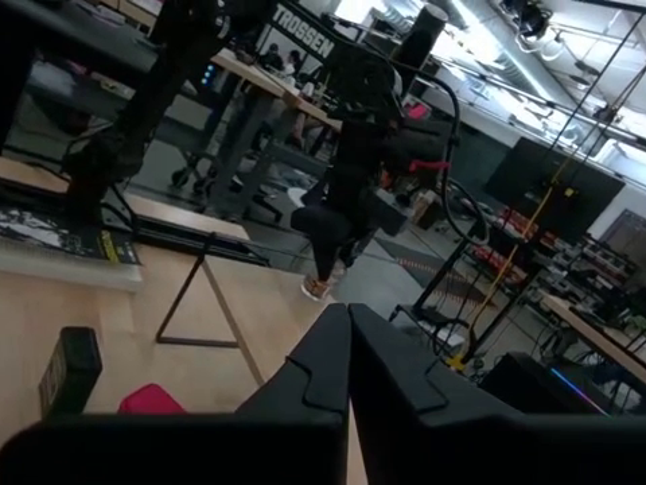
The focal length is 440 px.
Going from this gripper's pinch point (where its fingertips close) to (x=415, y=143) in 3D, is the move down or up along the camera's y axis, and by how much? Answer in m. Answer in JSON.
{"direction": "up", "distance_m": 0.136}

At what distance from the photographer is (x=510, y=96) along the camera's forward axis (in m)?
5.639

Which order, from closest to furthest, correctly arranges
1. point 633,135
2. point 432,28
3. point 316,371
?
point 316,371 < point 432,28 < point 633,135

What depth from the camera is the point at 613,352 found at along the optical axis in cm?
210.0

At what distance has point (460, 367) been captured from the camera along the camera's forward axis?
2.664m

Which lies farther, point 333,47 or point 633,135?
point 633,135

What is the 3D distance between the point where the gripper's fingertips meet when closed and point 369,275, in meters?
3.535

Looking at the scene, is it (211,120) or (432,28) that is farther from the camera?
(211,120)

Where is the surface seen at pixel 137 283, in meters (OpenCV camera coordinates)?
(-0.278, 0.062, 0.646)

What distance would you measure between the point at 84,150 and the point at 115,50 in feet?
1.691

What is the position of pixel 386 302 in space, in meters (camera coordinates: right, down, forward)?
(0.475, 0.450, 3.317)

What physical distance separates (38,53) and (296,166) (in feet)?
6.375

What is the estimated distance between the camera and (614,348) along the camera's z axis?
2099mm

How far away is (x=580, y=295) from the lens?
259.1 cm

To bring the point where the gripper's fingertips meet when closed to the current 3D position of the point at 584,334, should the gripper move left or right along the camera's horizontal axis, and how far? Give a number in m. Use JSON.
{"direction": "right", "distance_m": 1.279}

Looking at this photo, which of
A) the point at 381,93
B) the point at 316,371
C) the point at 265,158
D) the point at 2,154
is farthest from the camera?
the point at 265,158

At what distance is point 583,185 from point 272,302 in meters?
2.536

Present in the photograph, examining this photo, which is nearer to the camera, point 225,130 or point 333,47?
point 333,47

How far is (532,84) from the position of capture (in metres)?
5.664

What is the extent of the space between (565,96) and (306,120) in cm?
424.1

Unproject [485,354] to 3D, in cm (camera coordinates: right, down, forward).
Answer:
(112.0, 78.0, 307.9)

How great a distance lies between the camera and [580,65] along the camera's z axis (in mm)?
5271

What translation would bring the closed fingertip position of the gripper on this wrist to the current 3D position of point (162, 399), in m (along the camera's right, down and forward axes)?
(-0.158, 0.130, 0.297)

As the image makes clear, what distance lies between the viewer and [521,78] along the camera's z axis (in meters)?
5.733

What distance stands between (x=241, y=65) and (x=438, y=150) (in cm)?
233.5

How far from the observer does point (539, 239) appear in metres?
2.633

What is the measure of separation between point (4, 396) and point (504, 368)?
2.093 m
